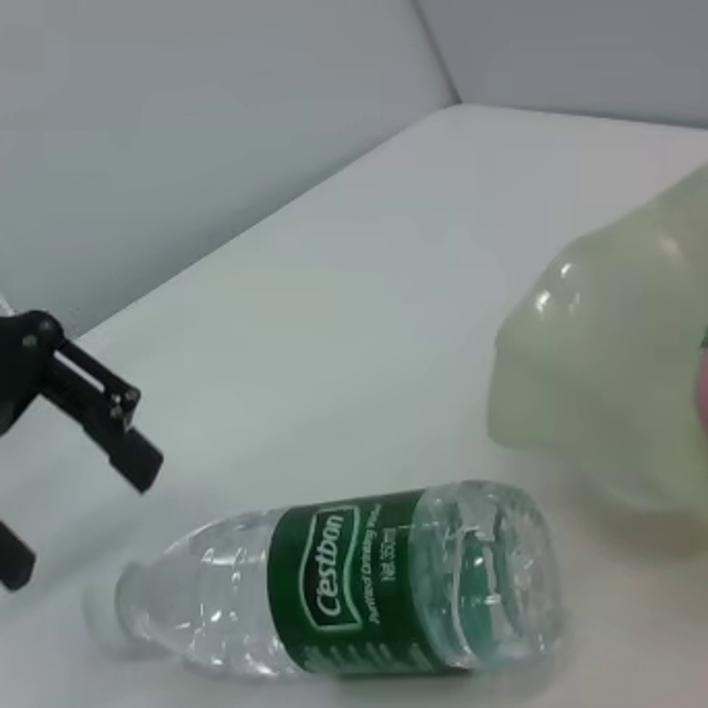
**Question:** Does the fruit plate at [595, 373] appear somewhere other than left of the photo's centre?
**Answer:** yes

**Question:** To put the fruit plate at [595, 373] at the image centre by turning the camera, should the camera turn right or left?
**Answer:** right

